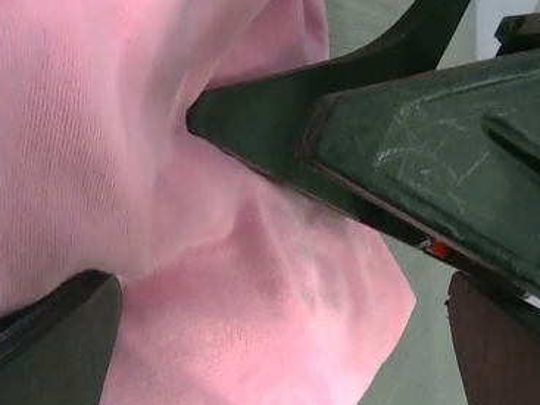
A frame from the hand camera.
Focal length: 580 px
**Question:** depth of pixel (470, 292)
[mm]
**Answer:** 131 mm.

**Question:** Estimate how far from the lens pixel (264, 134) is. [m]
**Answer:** 0.196 m.

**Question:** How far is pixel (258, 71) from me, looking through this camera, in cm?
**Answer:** 20.5 cm.

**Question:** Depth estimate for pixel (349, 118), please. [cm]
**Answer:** 10.3 cm.

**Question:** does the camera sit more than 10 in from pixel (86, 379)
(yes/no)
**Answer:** No.

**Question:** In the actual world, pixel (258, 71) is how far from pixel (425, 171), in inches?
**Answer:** 4.3 in.

